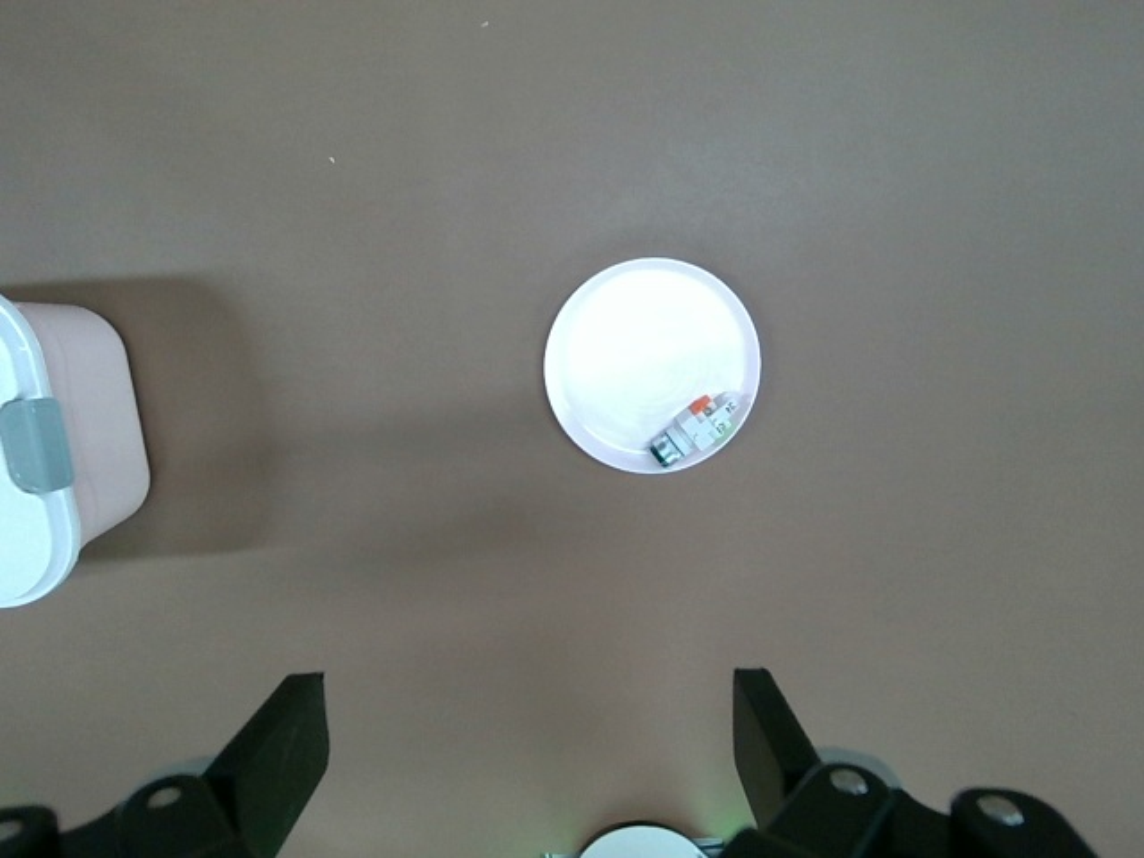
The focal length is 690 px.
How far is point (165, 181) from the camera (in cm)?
58.5
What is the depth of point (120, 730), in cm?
69.5
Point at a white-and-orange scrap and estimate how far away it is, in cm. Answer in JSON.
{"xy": [698, 429], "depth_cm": 58.2}
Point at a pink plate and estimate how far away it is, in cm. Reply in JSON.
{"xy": [626, 342], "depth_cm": 60.0}
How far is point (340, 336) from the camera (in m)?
0.609
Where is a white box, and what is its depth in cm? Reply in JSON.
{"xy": [54, 447], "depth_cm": 48.1}
